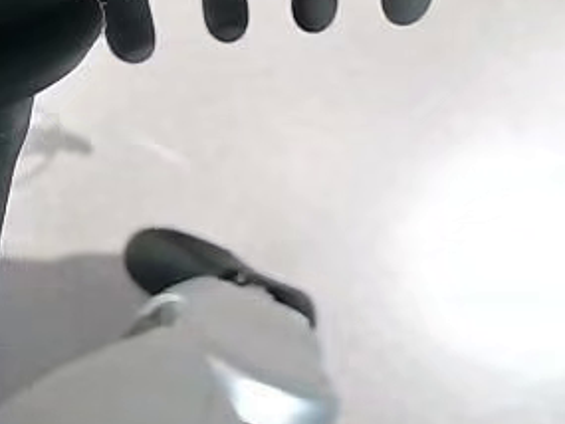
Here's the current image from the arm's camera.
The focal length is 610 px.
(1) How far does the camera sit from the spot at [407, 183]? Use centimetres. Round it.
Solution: Roughly 59 centimetres.
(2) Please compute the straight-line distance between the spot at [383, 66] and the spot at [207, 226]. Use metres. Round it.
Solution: 0.23 metres
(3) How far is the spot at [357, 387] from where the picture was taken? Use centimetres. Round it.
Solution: 60 centimetres or so.
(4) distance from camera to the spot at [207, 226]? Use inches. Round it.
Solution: Looks like 24 inches.
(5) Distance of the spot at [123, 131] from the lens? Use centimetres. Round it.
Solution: The camera is 60 centimetres from the spot at [123, 131].
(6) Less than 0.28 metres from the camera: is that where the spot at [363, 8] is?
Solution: No
